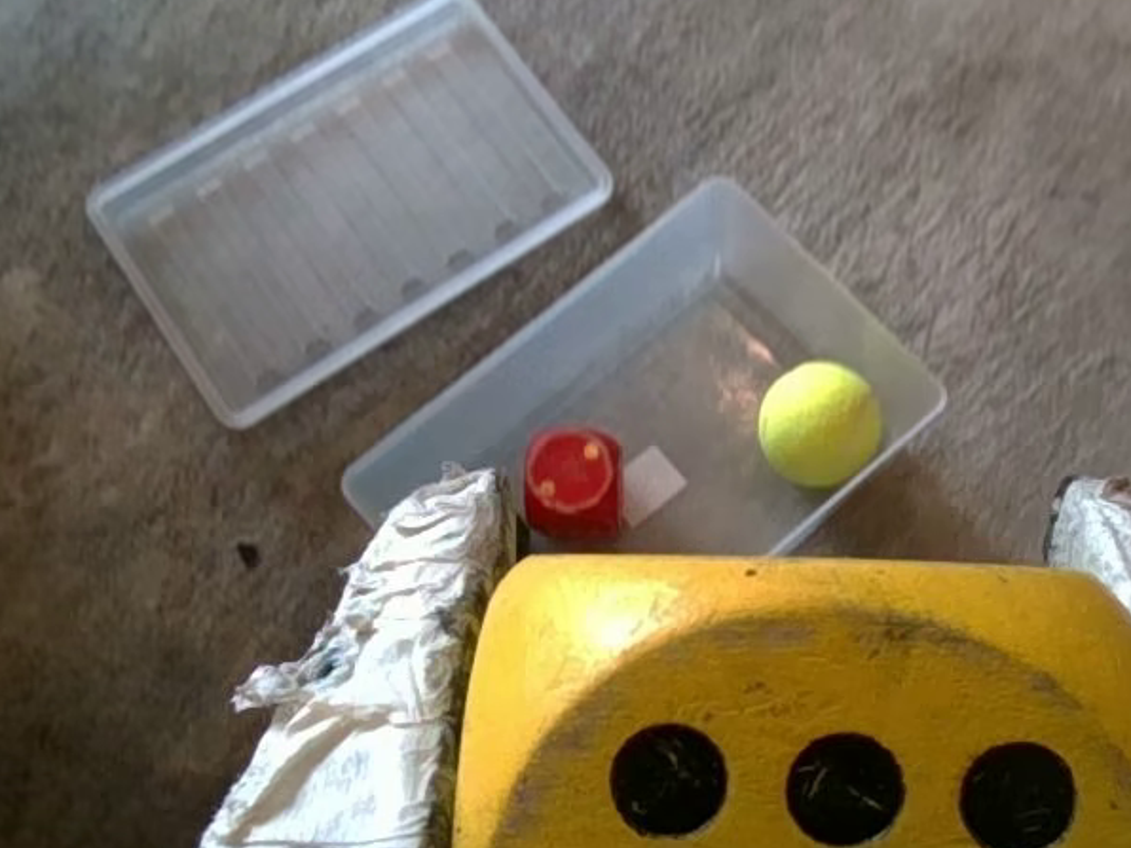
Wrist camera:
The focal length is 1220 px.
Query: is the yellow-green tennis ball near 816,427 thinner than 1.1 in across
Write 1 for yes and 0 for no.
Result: 0
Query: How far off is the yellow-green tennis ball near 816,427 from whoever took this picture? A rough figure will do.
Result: about 64 cm
